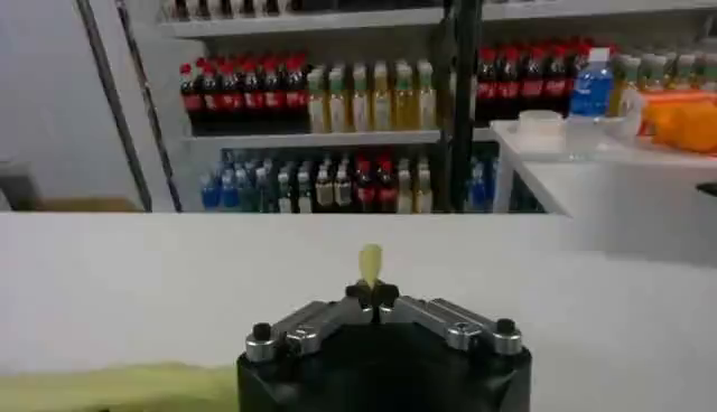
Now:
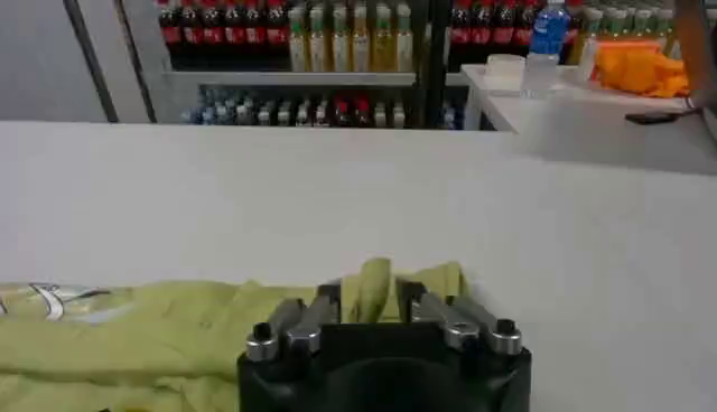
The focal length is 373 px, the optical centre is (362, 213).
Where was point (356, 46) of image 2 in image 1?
[377, 105]
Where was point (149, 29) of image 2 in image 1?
[175, 94]
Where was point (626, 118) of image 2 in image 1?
[697, 188]
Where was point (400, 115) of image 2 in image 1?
[425, 173]
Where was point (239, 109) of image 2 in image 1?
[258, 171]
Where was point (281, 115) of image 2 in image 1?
[301, 177]
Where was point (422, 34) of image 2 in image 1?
[446, 90]
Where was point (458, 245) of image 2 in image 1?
out of view
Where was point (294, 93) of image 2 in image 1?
[314, 152]
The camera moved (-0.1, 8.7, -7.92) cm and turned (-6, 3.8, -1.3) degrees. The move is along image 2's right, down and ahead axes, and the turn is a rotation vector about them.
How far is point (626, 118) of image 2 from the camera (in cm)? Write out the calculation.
In image 1: (697, 188)
Lens distortion: small
Without the rotation = (697, 188) rotated by (6, -3.8, 1.3) degrees = (659, 158)
Shift in y = 158 - 118 = 40 px
Pixels from centre = 158 - 213 = -55 px
Depth = (focal length * move down - pixels from centre * move ahead) / shift = (373 * 8.7 - (-55) * (-7.92)) / 40 = (3245.1 - 435.6) / 40 = 2809.5 / 40 = 70.2 cm
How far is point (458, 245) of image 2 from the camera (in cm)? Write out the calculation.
In image 1: out of view, so can't triangulate
Depth by eye ~ 36.7 cm
